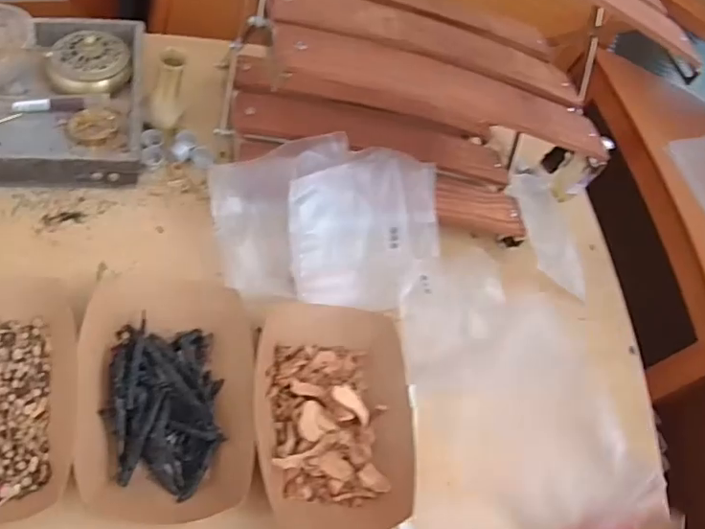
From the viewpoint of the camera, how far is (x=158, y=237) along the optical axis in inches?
17.99

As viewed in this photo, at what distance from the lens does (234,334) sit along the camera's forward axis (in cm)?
41.8

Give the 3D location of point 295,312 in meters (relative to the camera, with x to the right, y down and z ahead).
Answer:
(-0.042, 0.036, 0.436)

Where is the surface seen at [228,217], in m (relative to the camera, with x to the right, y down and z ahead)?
(-0.094, -0.037, 0.449)

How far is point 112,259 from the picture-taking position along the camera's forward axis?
0.430 metres

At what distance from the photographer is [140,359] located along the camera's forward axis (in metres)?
0.383

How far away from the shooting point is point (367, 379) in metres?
0.452

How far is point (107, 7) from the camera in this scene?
713 millimetres

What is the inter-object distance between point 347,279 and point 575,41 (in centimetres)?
39.1

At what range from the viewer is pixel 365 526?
380 millimetres

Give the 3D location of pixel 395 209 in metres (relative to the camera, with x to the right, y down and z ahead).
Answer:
(0.037, -0.046, 0.494)

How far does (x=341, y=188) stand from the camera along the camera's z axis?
0.467 m

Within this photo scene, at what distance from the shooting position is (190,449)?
1.235 feet
